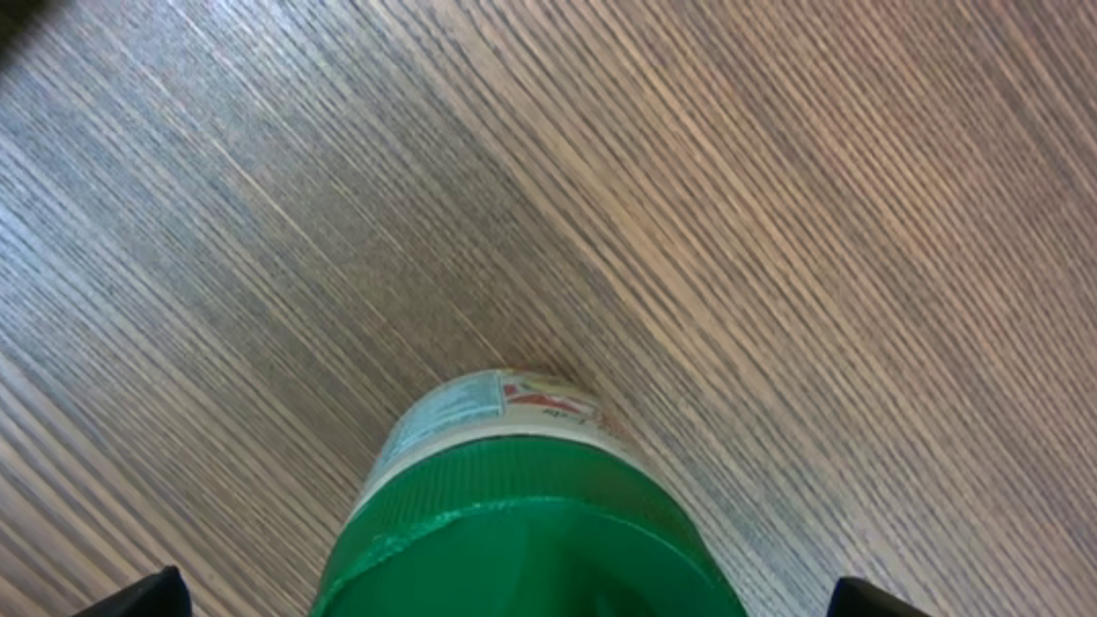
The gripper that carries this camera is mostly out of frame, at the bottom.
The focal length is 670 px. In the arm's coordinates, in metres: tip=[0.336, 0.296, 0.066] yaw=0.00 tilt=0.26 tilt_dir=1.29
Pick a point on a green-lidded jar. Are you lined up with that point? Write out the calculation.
Green-lidded jar: pixel (528, 611)
Spot straight below the gripper: (504, 609)
Gap right in the picture ≈ 0.002 m
Gap up in the picture ≈ 0.005 m
Picture right, in the arm's axes = (cos(yaw), sin(yaw)) = (cos(0.00), sin(0.00)) = (1.000, 0.000)
Picture up, in the arm's axes = (-sin(yaw), cos(yaw)) = (0.000, 1.000)
Move = gap right × picture right + gap up × picture up = 0.002 × (1.000, 0.000) + 0.005 × (0.000, 1.000) = (0.002, 0.005) m
Target = tip + move = (0.336, 0.296) + (0.002, 0.005) = (0.338, 0.301) m
Length of the move = √(0.002² + 0.005²) = 0.005 m
Lined up (within 0.02 m)? 0.005 < 0.02, so yes
